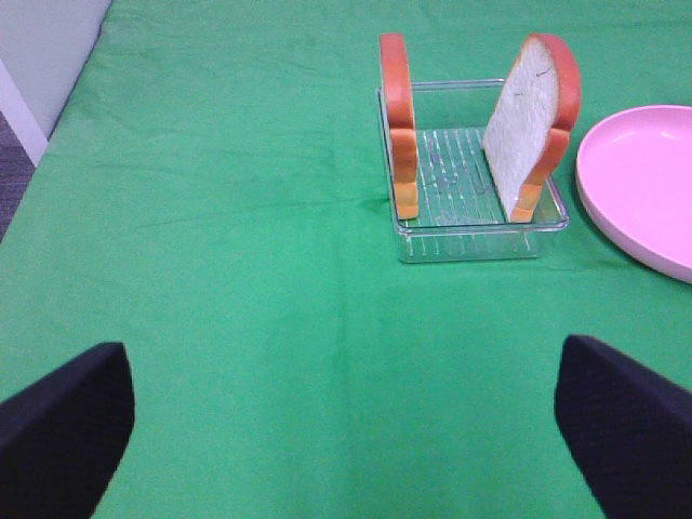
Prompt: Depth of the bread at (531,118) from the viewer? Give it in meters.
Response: Maybe 0.428 m.

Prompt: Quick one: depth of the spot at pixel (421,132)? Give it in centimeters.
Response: I'd estimate 55.6 cm.

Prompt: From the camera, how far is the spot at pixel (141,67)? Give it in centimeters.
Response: The camera is 64.0 cm from the spot at pixel (141,67).

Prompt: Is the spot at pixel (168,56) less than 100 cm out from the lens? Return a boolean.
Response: True

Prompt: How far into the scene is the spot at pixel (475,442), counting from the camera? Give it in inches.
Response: It's about 13.9 in away.

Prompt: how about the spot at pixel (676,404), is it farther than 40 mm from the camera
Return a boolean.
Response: True

